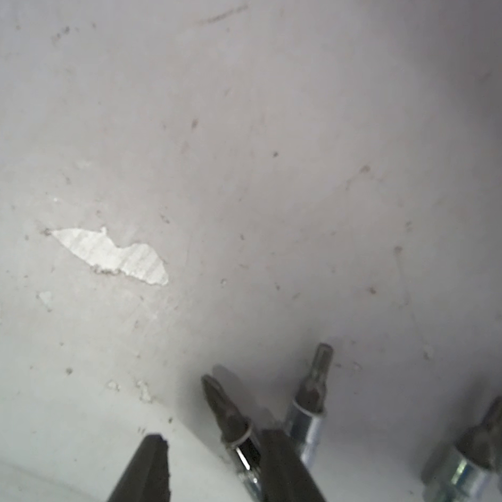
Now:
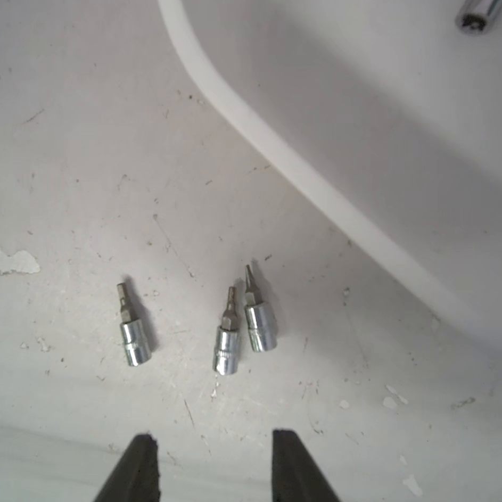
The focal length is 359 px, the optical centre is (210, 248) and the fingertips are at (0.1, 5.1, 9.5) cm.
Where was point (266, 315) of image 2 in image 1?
out of view
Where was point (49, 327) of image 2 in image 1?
[161, 369]
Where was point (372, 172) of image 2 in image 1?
out of view
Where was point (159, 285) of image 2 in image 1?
[366, 357]
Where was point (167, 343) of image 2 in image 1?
[348, 441]
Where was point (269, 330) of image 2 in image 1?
out of view
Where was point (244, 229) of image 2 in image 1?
out of view
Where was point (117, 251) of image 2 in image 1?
[311, 287]
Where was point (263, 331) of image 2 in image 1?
out of view
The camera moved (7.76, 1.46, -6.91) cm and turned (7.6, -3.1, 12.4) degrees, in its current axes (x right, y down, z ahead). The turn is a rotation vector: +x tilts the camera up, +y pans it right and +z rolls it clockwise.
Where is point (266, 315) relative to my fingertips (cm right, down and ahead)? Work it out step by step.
Same point in image 1: out of view, so can't triangulate
Depth ≈ 14.8 cm
Right of the camera ≈ 2.3 cm
Down from the camera ≈ 2.6 cm
From the fingertips = (right, down, depth) − fingertips = (2.3, 2.6, 14.8) − (0.1, 5.1, 9.5) = (2.2, -2.5, 5.3) cm
Between the fingers? no
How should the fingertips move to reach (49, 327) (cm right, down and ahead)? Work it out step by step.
Same point in image 1: (161, 369)
Lens distortion: small
With the camera's turn undone = (161, 369) rotated by (-7.6, 3.1, -12.4) degrees = (212, 430)
Parallax in x = 212 − 49 = 163 px
Pixels from centre = 212 − 210 = 2 px
Depth = (focal length × move right − pixels from centre × move ahead) ÷ parallax = (359 × 7.76 − 2 × (-6.91)) ÷ 163 = (2785.84 − (-13.82)) ÷ 163 = 2799.66 ÷ 163 = 17.2 cm
Right of the camera ≈ -7.7 cm
Down from the camera ≈ 3.5 cm
From the fingertips = (right, down, depth) − fingertips = (-7.7, 3.5, 17.2) − (0.1, 5.1, 9.5) = (-7.8, -1.6, 7.7) cm
Between the fingers? no
